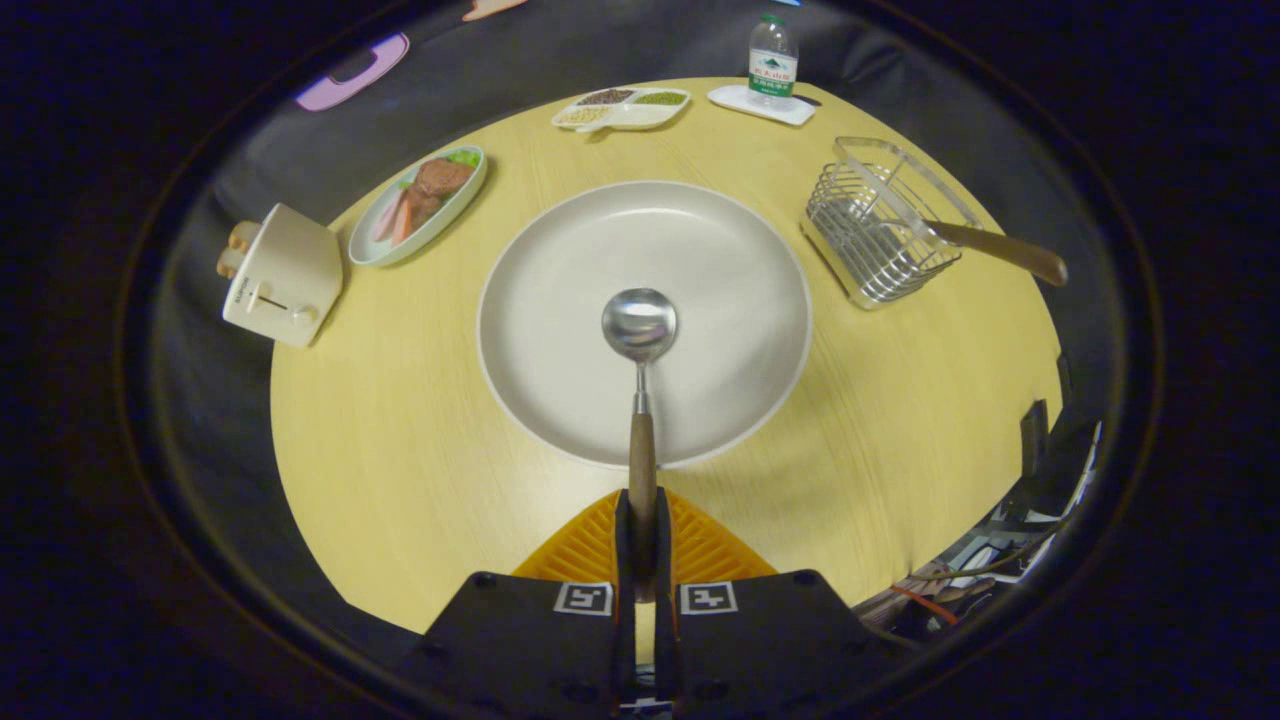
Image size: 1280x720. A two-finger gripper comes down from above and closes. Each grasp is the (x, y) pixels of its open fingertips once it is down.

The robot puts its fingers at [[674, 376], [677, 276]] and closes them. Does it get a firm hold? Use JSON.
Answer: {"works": false, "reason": "slips"}

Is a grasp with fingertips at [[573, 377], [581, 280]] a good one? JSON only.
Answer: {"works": false, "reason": "misses"}

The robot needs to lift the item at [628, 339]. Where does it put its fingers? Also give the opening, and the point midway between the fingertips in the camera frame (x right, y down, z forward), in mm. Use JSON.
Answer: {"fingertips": [[588, 340], [692, 309]], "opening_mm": 68, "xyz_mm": [-4, -34, 199]}

